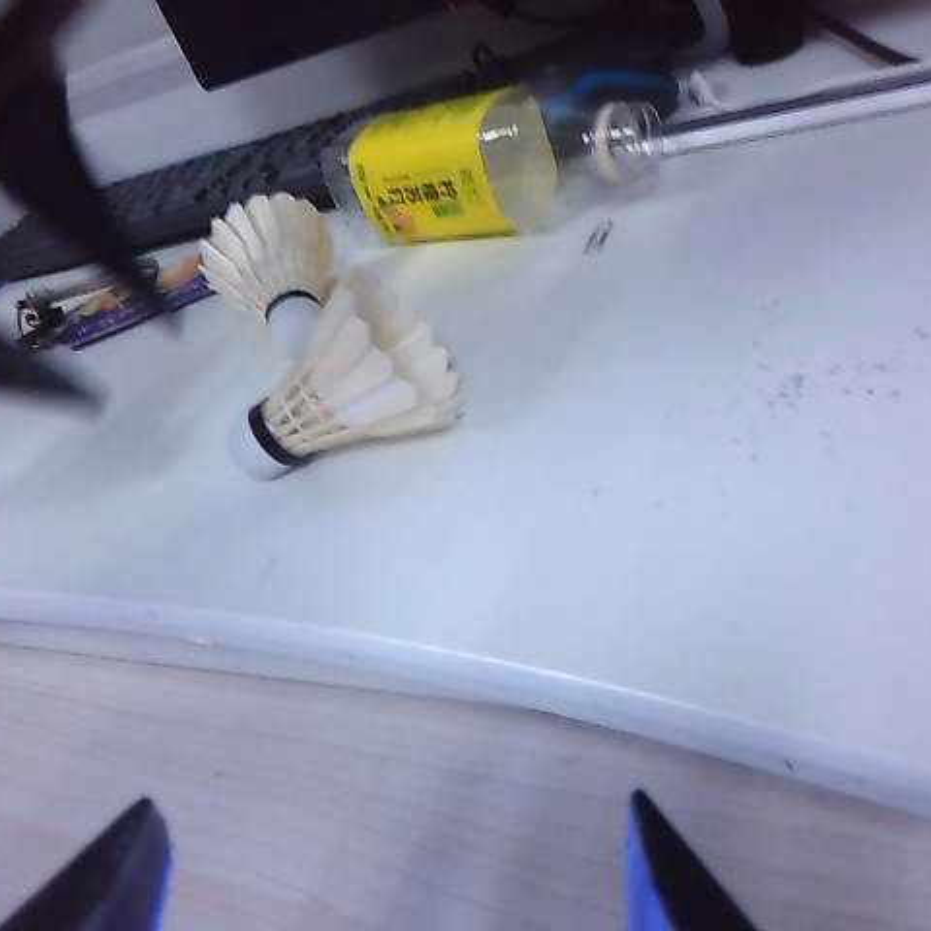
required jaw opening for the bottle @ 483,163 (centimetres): 6.4
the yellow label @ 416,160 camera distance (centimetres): 41.7
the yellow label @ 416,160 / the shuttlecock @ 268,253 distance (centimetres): 8.2
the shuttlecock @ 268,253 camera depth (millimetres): 416
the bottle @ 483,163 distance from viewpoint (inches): 15.7
